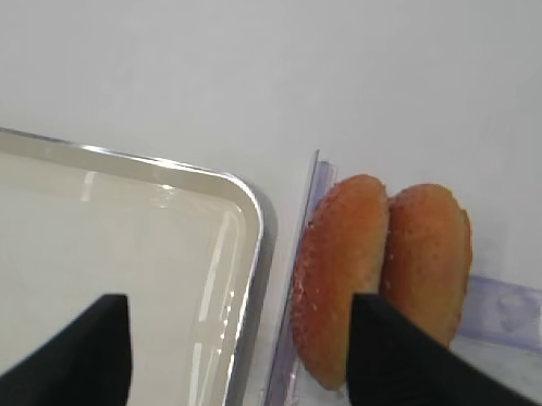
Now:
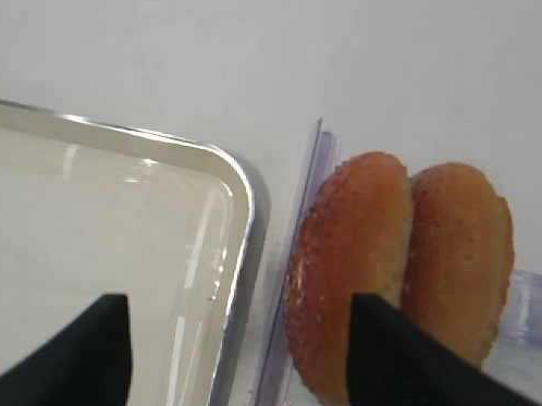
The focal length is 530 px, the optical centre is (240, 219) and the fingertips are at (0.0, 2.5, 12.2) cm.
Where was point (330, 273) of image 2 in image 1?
[323, 270]
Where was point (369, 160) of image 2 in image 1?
[355, 181]
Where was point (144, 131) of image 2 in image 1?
[162, 160]
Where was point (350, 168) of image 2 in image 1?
[340, 187]
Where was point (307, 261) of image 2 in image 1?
[306, 263]
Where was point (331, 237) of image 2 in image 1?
[324, 243]
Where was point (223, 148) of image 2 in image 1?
[236, 175]
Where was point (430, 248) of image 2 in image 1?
[405, 251]
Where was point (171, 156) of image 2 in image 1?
[187, 182]
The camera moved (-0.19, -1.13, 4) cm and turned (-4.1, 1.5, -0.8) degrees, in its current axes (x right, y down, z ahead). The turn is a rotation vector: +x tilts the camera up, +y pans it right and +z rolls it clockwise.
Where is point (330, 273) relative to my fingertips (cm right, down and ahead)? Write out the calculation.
Match in image 1: (323, 270)
Lens distortion: small
Corrected for the turn = (323, 270) rotated by (4.1, -1.5, 0.8) degrees = (308, 233)
Shift in y = 233 - 273 = -40 px
Pixels from centre = 233 - 219 = 14 px
Depth = (focal length * move down - pixels from centre * move ahead) / shift = (530 * (-1.13) - 14 * 4) / (-40) = (-598.9 - 56) / (-40) = -654.9 / (-40) = 16.4 cm
Right of the camera = (x - centre x) * depth / focal length = (330 - 240) * 16.4 / 530 = 2.8 cm
Down from the camera = (y - centre y) * depth / focal length = (273 - 219) * 16.4 / 530 = 1.7 cm
From the fingertips = (right, down, depth) - fingertips = (2.8, 1.7, 16.4) - (0.0, 2.5, 12.2) = (2.8, -0.8, 4.2) cm
Is that point where the fingertips would close? no
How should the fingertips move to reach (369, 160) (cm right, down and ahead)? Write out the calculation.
Match in image 1: (355, 181)
Lens distortion: small
Corrected for the turn = (355, 181) rotated by (4.1, -1.5, 0.8) degrees = (342, 144)
Shift in x = 342 - 369 = -27 px
Pixels from centre = 342 - 240 = 102 px
Depth = (focal length * move right - pixels from centre * move ahead) / shift = (530 * (-0.19) - 102 * 4) / (-27) = (-100.7 - 408) / (-27) = -508.7 / (-27) = 18.8 cm
Right of the camera = (x - centre x) * depth / focal length = (369 - 240) * 18.8 / 530 = 4.6 cm
Down from the camera = (y - centre y) * depth / focal length = (160 - 219) * 18.8 / 530 = -2.1 cm
From the fingertips = (right, down, depth) - fingertips = (4.6, -2.1, 18.8) - (0.0, 2.5, 12.2) = (4.6, -4.6, 6.6) cm
Is that point where the fingertips would close? no
